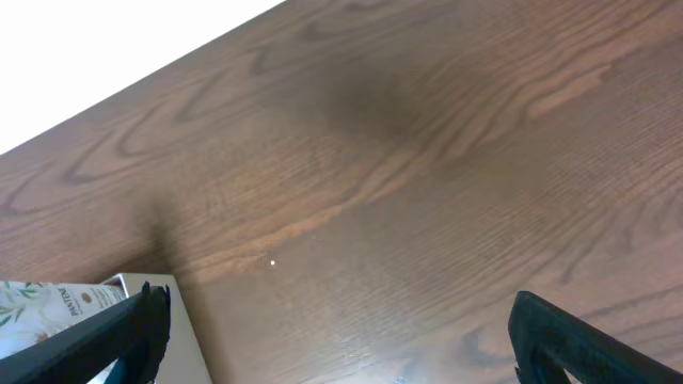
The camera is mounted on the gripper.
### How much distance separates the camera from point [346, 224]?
0.429m or so.

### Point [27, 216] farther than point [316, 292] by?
Roughly 0.108m.

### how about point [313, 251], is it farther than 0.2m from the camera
Yes.

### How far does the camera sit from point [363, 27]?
0.501m or so.

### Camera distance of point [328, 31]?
Approximately 0.510m.

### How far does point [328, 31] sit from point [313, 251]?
approx 0.321m

